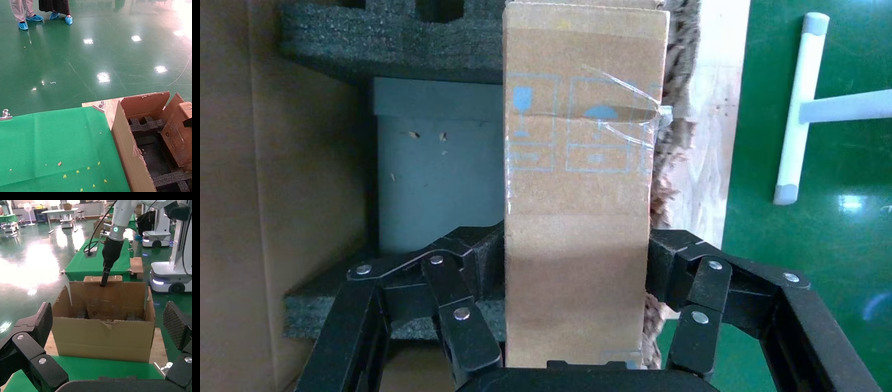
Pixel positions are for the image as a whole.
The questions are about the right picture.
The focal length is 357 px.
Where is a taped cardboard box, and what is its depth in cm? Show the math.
Pixel: (580, 162)
Endpoints: (505, 184), (649, 190)
Span in the image = √((649 - 505)² + (190 - 184)²) = 144 px
Physical span ≈ 5.0 cm
Depth = focal length × physical span / span in the image = 357 × 5.0 / 144 = 12.4 cm
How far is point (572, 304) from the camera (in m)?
0.131
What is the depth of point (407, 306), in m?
0.105
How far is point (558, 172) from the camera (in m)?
0.122
